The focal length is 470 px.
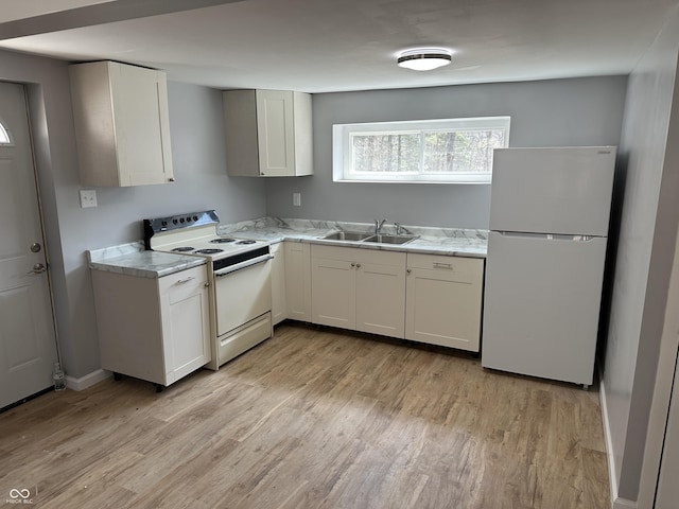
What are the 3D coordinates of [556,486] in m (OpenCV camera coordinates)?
(1.03, 1.10, 2.22)

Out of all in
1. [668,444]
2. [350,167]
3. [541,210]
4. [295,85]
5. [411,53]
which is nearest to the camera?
[668,444]

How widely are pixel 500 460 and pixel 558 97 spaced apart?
103 inches

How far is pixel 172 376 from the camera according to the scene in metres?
3.08

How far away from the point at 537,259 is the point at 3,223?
10.9 feet

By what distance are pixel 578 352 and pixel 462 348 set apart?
2.67ft

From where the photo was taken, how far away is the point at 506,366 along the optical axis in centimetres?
328

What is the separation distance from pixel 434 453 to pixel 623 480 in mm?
862

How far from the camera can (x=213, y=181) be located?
4.11 meters

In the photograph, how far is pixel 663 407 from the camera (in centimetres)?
185

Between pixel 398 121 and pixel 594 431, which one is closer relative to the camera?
pixel 594 431

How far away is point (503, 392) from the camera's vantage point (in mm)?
3100

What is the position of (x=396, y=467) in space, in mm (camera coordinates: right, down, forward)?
(288, 1081, 2367)

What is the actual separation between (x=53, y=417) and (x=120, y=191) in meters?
1.51

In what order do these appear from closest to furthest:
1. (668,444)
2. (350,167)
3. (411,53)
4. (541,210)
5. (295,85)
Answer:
1. (668,444)
2. (411,53)
3. (541,210)
4. (295,85)
5. (350,167)

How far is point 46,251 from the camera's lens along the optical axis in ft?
9.89

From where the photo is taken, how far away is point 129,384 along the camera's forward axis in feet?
10.6

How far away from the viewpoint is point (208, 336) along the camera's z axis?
336 centimetres

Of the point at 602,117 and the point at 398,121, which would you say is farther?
the point at 398,121

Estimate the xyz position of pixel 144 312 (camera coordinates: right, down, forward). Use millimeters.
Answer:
(-1245, 370, 2979)

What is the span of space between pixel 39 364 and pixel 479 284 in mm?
3047

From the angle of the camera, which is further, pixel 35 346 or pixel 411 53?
pixel 35 346

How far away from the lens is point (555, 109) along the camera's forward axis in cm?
350
